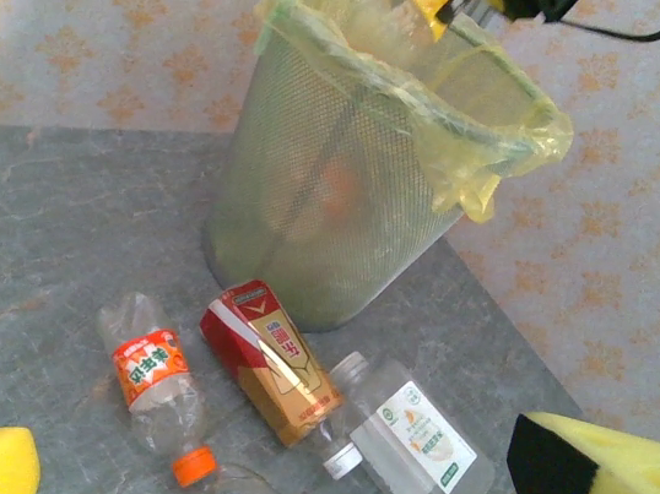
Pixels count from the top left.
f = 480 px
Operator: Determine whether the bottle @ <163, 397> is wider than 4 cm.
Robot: yes
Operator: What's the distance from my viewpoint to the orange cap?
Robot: 35.0 cm
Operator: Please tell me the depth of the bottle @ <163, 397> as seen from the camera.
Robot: 35.7 cm
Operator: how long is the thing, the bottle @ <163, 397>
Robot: 15.9 cm
